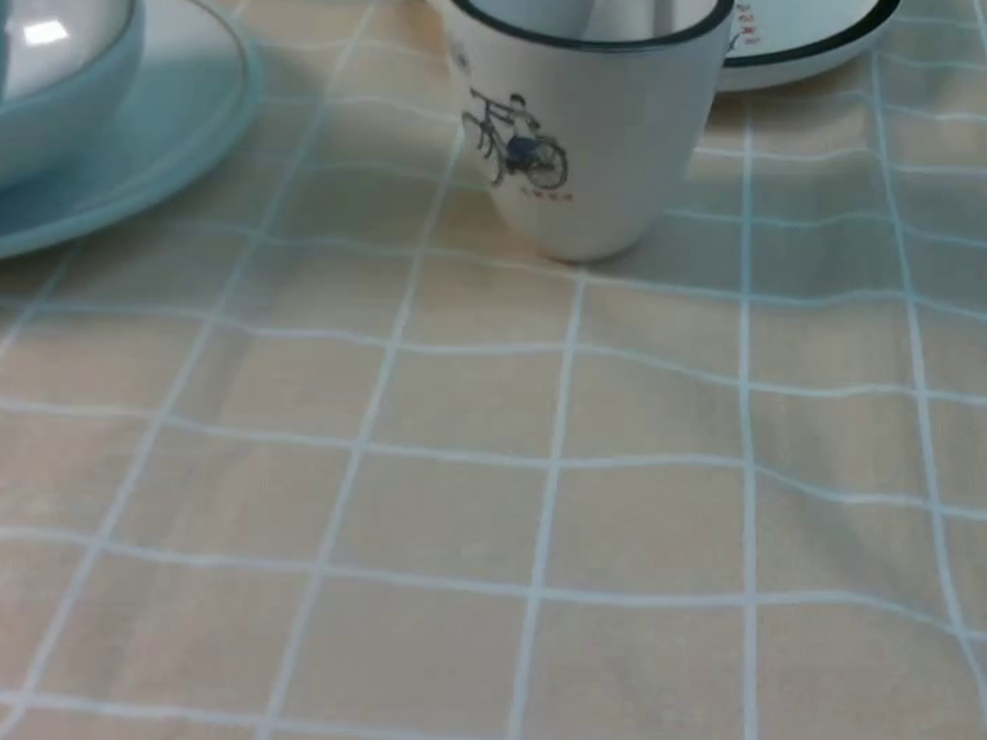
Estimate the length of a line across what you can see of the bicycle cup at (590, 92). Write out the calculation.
Actual size ≈ 6.7 cm
Edges: (458, 92), (713, 92)
Apparent size = 713 − 458 = 255 px
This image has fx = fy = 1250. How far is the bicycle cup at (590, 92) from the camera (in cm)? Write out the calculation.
Depth = focal length × actual size ÷ apparent size = 1250 × 6.7 ÷ 255 = 32.8 cm
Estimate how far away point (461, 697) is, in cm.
25.5
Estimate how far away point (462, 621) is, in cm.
26.9
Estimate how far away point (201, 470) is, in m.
0.29
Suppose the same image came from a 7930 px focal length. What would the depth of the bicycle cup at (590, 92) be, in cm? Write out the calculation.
Depth = focal length × actual size ÷ apparent size = 7930 × 6.7 ÷ 255 = 208.4 cm
